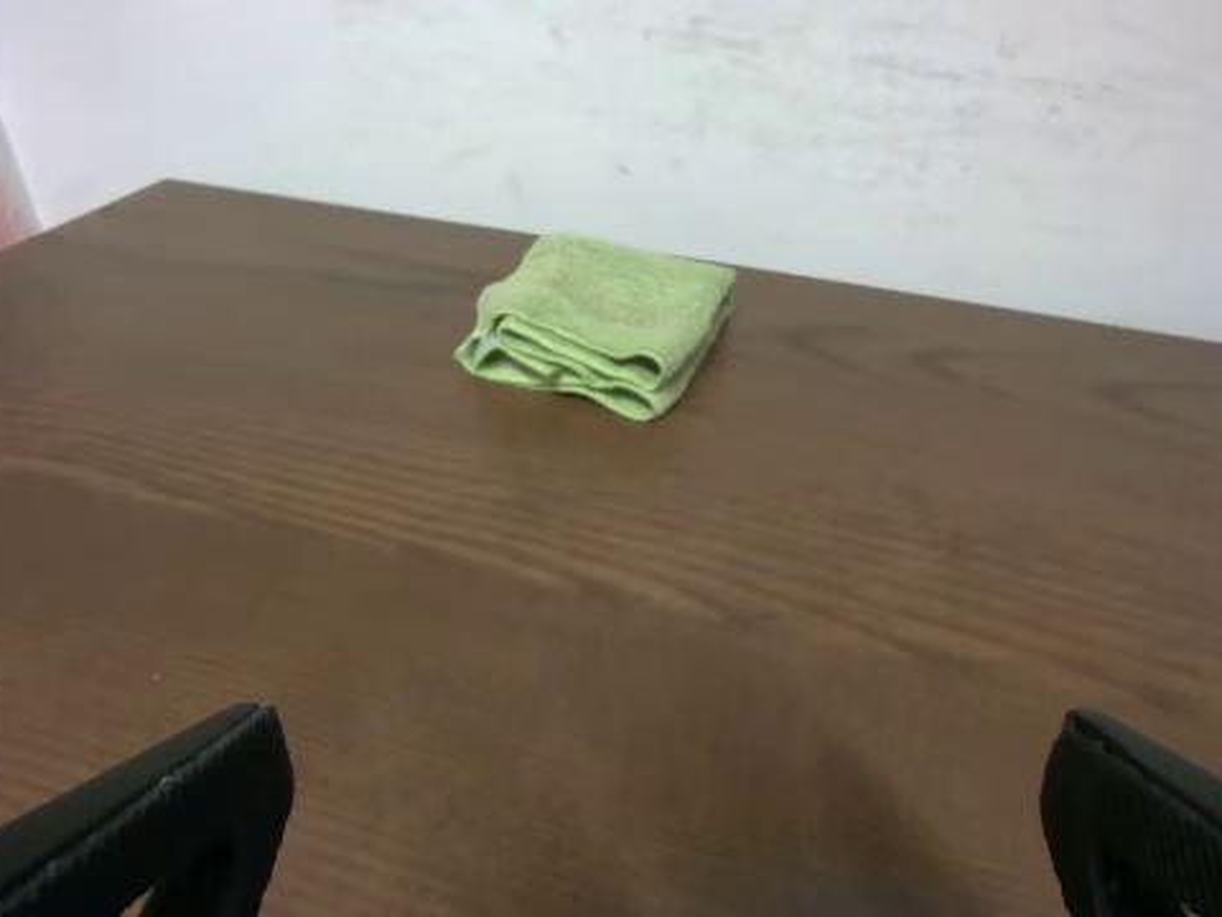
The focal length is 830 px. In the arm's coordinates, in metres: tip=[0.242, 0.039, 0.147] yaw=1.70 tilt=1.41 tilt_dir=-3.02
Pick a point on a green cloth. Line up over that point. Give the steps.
Green cloth: pixel (607, 314)
Spot straight below the gripper: below the picture
Offset right in the picture ≈ -0.021 m
Offset up in the picture ≈ 0.365 m
Picture right, in the arm's axes = (cos(yaw), sin(yaw)) = (cos(1.70), sin(1.70)) = (-0.129, 0.992)
Picture up, in the arm's axes = (-sin(yaw), cos(yaw)) = (-0.992, -0.129)
Move = offset right × picture right + offset up × picture up = -0.021 × (-0.129, 0.992) + 0.365 × (-0.992, -0.129) = (-0.359, -0.068) m
Goal = tip + move = (0.242, 0.039) + (-0.359, -0.068) = (-0.117, -0.029) m
Length of the move = √((-0.359)² + (-0.068)²) = 0.365 m
Lined up before moving (within 0.02 m)? 0.365 ≥ 0.02, so no
